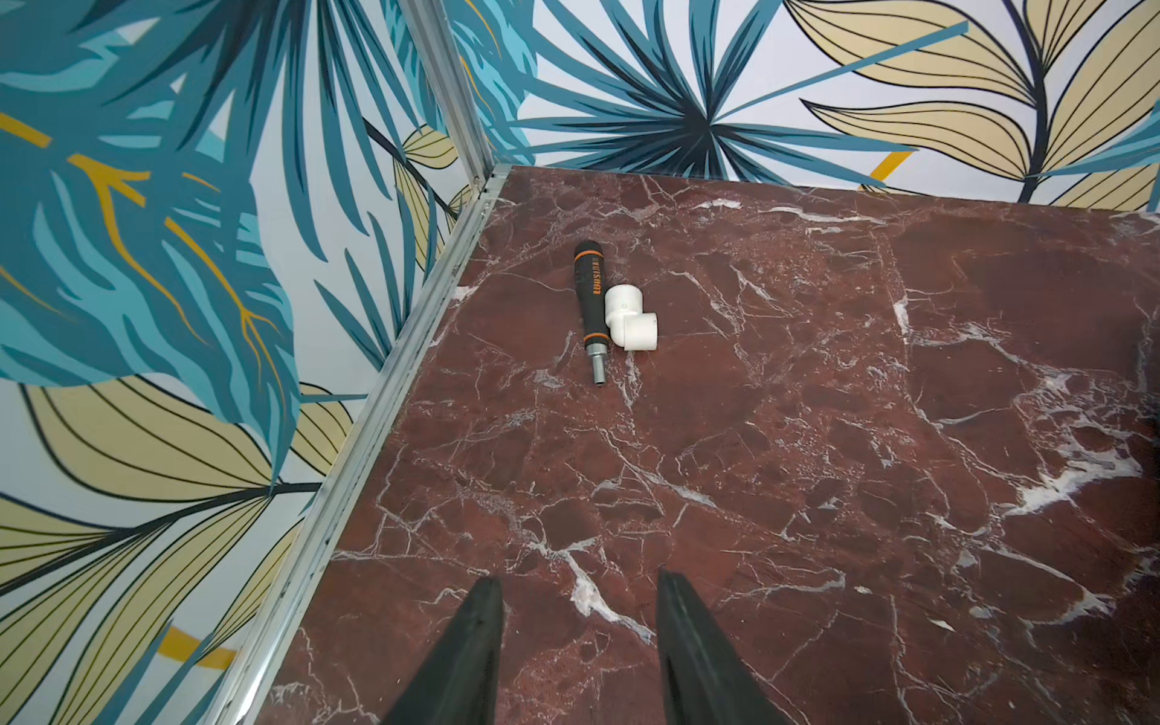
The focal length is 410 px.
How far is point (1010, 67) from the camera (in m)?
0.37
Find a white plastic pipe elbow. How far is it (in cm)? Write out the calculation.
Location: (630, 323)
Edges: (629, 284), (632, 350)
Size in pixels = sqrt((632 - 629)^2 + (350 - 284)^2) = 66 px
True size: about 6.2 cm
Depth = focal length * true size / size in pixels = 410 * 6.2 / 66 = 38.5 cm
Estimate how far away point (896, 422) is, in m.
0.35
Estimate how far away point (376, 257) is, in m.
0.46
